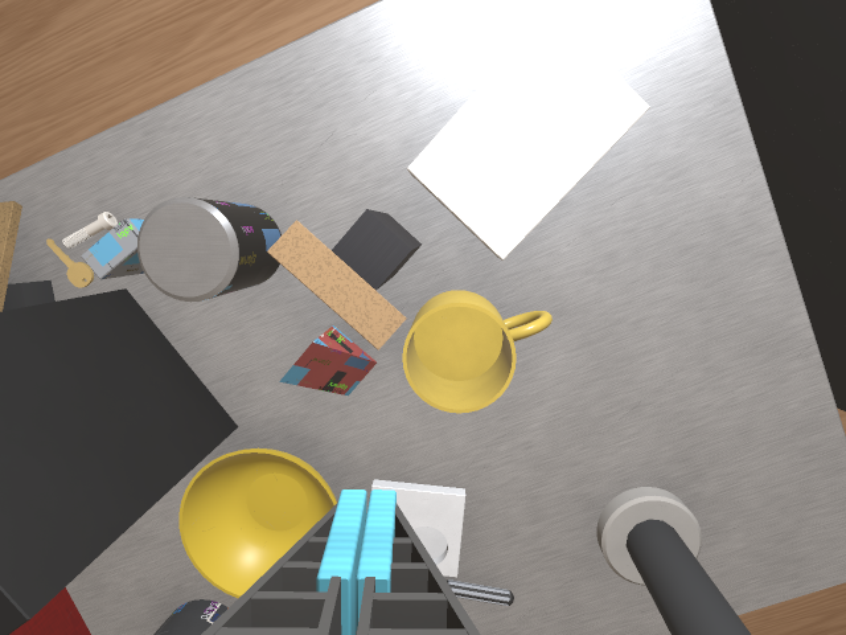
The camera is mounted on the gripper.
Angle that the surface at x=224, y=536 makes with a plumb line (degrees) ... 40
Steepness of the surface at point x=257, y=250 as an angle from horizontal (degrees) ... 90
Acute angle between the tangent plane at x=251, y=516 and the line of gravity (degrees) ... 85
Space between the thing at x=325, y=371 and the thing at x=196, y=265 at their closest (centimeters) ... 7.0
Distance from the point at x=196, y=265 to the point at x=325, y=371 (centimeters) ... 13.7
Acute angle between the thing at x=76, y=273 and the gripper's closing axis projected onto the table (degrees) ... 49
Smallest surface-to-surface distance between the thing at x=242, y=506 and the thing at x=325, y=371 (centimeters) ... 6.2
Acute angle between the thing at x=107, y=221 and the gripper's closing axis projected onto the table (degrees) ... 28
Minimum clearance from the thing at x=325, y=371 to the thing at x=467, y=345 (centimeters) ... 3.5
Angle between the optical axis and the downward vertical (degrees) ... 10
